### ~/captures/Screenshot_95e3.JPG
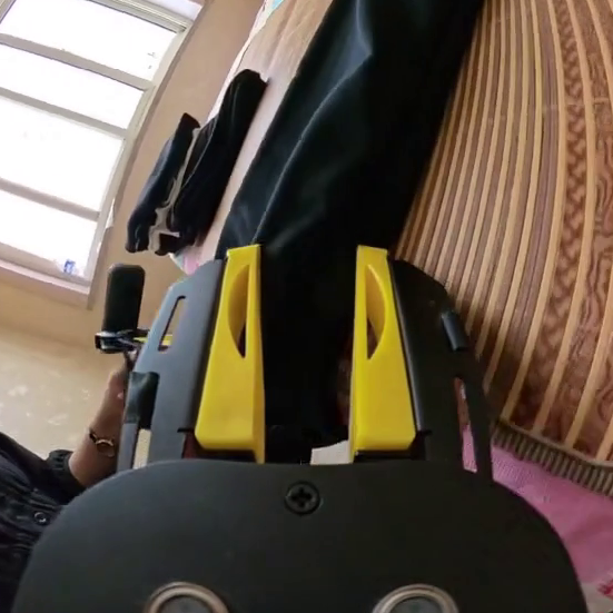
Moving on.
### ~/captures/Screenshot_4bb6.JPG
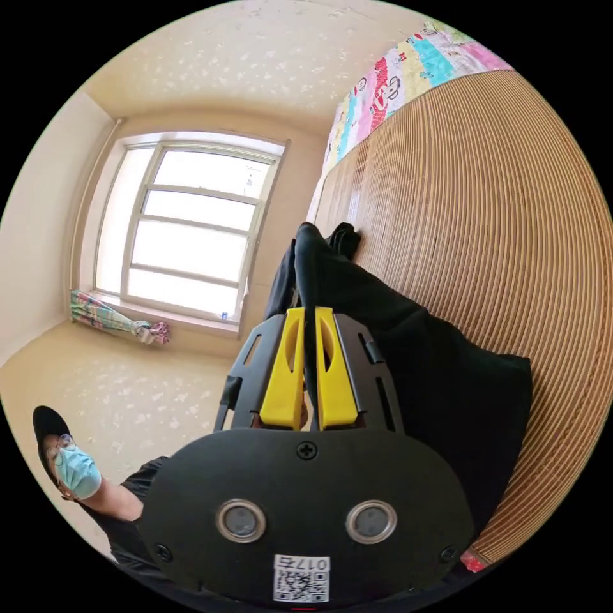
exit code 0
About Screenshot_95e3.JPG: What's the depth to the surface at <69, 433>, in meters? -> From the lens, the surface at <69, 433> is about 0.89 m away.
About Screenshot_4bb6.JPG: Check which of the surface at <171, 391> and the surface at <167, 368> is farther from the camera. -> Of the two, the surface at <171, 391> and the surface at <167, 368>, the farther is the surface at <167, 368>.
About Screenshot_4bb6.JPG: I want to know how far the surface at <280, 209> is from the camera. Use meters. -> The surface at <280, 209> sits 1.34 m from the camera.
